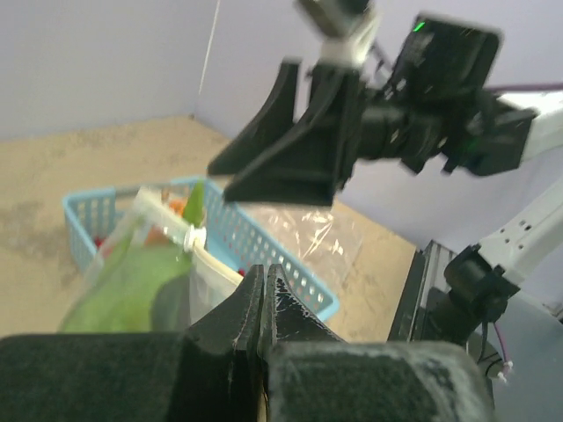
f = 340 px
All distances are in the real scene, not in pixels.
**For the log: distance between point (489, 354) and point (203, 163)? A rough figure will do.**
roughly 649 millimetres

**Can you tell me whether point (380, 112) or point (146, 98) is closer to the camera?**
point (380, 112)

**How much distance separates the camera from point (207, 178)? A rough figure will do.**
roughly 533 millimetres

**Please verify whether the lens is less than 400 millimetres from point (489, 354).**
no

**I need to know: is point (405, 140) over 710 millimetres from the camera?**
no

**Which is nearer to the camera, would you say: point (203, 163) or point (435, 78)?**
point (435, 78)

